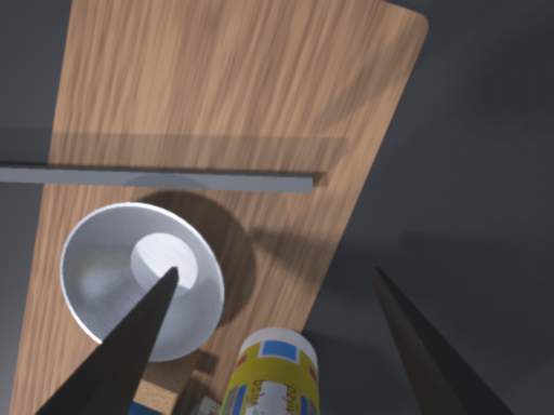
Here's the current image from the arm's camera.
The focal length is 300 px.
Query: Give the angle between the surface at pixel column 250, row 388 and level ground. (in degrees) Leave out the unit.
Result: 90
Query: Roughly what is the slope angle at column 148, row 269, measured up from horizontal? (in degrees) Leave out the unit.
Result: 0
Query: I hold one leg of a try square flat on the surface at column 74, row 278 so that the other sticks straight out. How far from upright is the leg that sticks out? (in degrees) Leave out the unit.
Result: 63
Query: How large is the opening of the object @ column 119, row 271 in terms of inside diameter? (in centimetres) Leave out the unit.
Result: 10.0
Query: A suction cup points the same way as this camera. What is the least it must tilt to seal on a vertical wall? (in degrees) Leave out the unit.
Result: 76
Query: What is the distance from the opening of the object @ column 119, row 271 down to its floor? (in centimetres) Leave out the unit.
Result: 3.0
